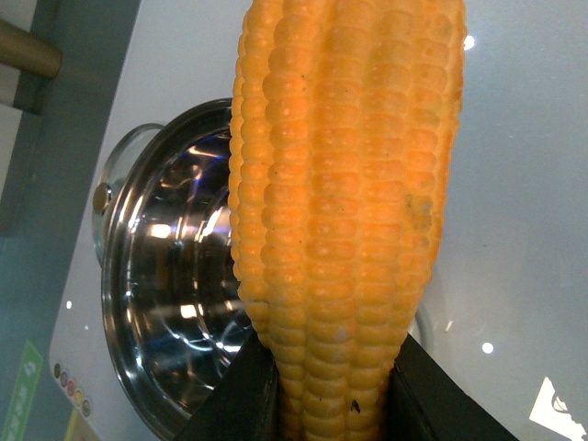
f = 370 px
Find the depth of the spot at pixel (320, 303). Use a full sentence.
The image puts the spot at pixel (320, 303) at a depth of 2.6in.

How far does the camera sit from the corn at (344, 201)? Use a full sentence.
The estimated depth of the corn at (344, 201) from the camera is 2.5in.

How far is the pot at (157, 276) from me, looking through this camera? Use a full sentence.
Relative to the camera, the pot at (157, 276) sits at a depth of 12.5in.

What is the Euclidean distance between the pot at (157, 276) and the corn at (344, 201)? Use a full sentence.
Going straight from the pot at (157, 276) to the corn at (344, 201) covers 11.3in.

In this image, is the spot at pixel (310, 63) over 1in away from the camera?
yep

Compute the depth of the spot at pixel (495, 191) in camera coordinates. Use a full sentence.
Looking through the camera, the spot at pixel (495, 191) is about 10.8in away.

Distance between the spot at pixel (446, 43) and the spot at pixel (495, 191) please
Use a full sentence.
Measured point to point, the spot at pixel (446, 43) and the spot at pixel (495, 191) are 9.5in apart.

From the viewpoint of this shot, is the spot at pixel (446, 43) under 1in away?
nope

